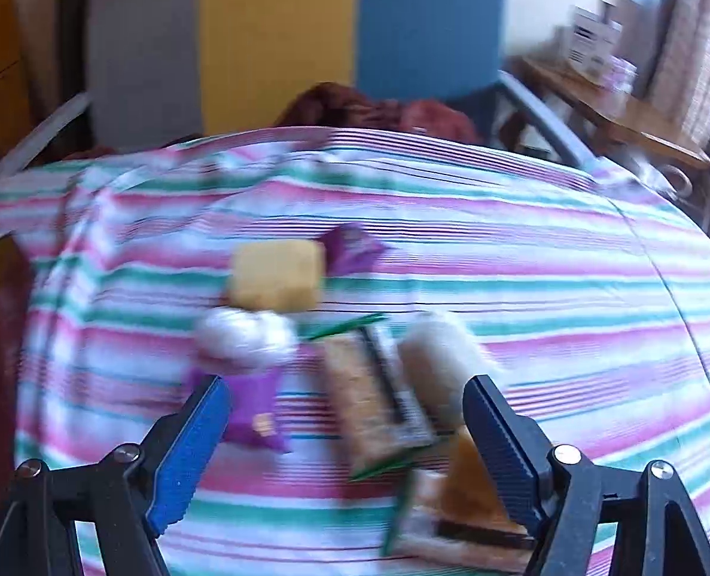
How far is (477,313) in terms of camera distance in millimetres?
291

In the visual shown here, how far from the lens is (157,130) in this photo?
82.7cm

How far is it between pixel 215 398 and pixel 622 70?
1459 mm

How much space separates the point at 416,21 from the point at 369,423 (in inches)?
34.07

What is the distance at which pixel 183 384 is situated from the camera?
0.749 feet

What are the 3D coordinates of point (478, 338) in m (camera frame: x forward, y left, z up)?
(0.275, -0.097, -0.040)

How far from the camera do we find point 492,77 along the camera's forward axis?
2.536 ft

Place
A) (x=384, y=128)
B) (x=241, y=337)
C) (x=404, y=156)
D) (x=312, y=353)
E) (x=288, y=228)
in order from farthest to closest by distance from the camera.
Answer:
(x=384, y=128), (x=404, y=156), (x=288, y=228), (x=312, y=353), (x=241, y=337)

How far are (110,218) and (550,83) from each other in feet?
3.505

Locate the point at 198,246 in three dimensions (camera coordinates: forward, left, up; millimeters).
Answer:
(314, 144, 37)

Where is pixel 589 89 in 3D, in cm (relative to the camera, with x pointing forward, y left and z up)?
(81.1, -70.7, 58.4)

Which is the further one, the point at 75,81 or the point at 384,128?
the point at 75,81

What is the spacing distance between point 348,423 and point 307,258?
0.125 m

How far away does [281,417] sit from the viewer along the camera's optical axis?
223 millimetres

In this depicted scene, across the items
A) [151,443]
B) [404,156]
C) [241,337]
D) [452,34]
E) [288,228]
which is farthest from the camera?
[452,34]

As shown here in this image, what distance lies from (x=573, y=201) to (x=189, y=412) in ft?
1.606

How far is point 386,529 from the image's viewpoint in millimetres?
179

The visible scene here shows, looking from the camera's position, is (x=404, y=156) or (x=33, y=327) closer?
(x=33, y=327)

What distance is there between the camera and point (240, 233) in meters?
0.331

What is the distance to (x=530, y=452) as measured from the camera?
75 millimetres

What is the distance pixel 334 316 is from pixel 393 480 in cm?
13.0

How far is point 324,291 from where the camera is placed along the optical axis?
295 mm

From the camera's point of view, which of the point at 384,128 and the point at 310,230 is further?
the point at 384,128
